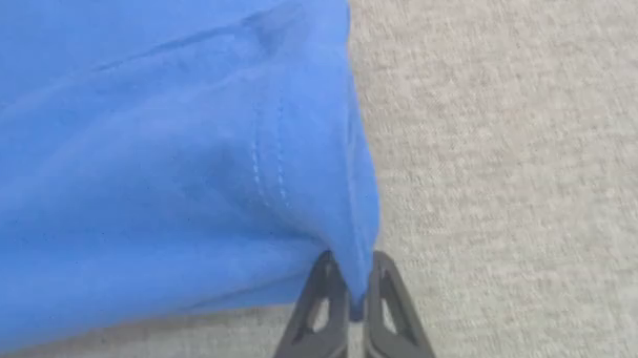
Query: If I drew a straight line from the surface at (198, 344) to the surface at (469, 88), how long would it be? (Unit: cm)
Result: 11.3 cm
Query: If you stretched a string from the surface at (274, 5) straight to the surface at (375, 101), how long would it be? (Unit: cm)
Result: 4.5 cm
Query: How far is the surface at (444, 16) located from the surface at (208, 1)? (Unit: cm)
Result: 7.8 cm
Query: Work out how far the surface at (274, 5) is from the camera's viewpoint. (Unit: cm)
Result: 16.9 cm
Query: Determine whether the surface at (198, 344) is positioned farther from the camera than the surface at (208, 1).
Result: nope
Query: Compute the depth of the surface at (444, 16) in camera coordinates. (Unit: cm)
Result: 17.6 cm
